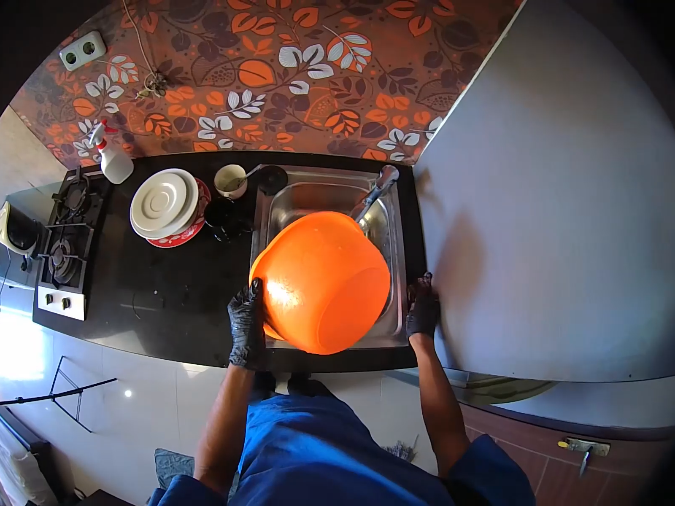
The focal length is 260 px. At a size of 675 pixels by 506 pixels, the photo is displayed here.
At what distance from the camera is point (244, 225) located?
1.887 feet

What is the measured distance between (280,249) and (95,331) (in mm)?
654

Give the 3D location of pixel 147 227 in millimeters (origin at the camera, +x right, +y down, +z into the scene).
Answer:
(-448, -65, 495)

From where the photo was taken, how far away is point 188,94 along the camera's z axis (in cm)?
46.9

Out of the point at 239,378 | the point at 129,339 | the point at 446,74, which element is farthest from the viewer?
the point at 129,339

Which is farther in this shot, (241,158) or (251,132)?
(241,158)

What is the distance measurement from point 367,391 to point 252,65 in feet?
5.13

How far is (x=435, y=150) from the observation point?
651mm

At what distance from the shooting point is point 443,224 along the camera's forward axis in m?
0.62

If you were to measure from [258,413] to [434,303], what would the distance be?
51.3 centimetres

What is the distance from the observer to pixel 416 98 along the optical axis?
0.54 m

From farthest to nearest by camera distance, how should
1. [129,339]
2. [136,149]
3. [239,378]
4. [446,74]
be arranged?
[136,149], [129,339], [446,74], [239,378]

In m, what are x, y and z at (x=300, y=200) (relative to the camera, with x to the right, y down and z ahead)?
(-0.220, -0.316, 1.529)

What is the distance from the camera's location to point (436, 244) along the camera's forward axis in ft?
2.15

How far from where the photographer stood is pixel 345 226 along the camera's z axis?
1.379ft

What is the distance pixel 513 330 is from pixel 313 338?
0.36 meters

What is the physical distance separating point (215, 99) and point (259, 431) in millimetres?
752

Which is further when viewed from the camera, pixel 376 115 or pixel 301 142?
pixel 301 142

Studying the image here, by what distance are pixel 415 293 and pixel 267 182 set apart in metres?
0.49

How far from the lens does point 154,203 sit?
0.52 meters

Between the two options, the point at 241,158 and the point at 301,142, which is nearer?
the point at 301,142

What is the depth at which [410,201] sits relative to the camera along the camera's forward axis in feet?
2.54

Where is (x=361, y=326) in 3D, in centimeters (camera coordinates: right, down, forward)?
(3.9, 11.7, 40.5)
